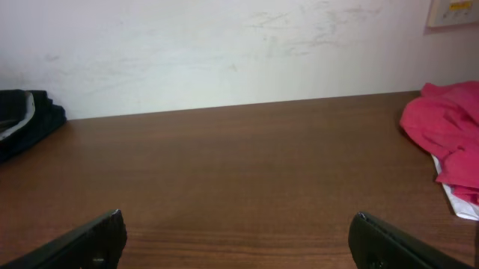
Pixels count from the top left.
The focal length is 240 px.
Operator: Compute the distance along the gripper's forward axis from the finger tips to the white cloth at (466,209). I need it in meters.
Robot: Something like 0.145 meters.
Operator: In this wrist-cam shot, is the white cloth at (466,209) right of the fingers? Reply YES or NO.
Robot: YES
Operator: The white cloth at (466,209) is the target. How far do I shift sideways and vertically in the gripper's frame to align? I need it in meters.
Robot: The gripper should go 0.261 meters right and 0.122 meters down.
